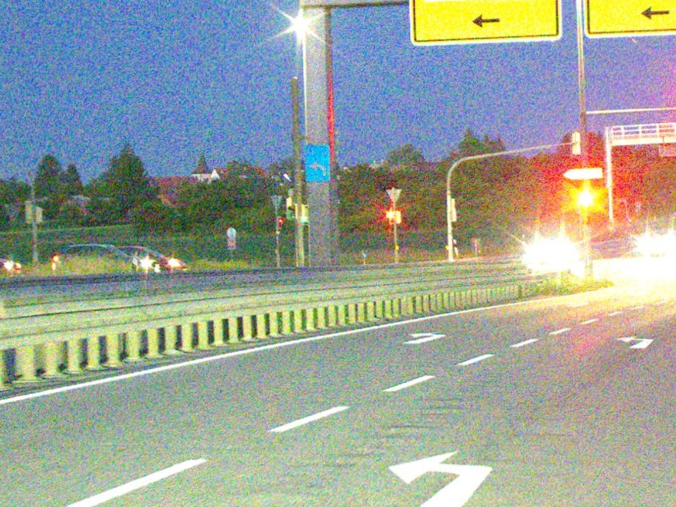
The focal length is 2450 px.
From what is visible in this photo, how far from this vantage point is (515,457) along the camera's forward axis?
1846 centimetres

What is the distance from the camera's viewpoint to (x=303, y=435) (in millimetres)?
20464

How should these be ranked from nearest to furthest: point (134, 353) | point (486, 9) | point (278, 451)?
point (278, 451), point (134, 353), point (486, 9)

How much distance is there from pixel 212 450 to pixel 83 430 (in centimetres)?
188

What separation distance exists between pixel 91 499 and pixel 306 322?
88.6 ft

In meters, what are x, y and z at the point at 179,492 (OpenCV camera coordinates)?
(-1.01, 1.51, 15.64)

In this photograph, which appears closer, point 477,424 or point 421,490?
point 421,490

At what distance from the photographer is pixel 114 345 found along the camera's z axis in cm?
2997

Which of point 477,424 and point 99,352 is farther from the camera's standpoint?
point 99,352

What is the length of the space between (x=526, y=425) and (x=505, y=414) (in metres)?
1.67

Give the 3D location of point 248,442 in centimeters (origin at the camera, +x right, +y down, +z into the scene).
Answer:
(-72, 151, 1979)

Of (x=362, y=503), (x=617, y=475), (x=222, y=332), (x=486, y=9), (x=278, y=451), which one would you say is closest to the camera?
(x=362, y=503)

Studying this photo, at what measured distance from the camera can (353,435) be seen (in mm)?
20610

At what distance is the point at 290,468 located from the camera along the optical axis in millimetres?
17438

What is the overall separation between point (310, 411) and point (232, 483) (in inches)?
302

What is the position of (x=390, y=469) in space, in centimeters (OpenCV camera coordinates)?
(37, 153, 1741)

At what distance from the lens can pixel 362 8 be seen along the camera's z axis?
49.4 m

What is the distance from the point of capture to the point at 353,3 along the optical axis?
4947 cm

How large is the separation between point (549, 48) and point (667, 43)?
2.32 meters

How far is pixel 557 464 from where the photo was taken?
1803 cm

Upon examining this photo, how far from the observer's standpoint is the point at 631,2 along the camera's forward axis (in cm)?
4815

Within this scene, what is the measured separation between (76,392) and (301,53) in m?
23.2

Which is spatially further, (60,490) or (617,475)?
(617,475)
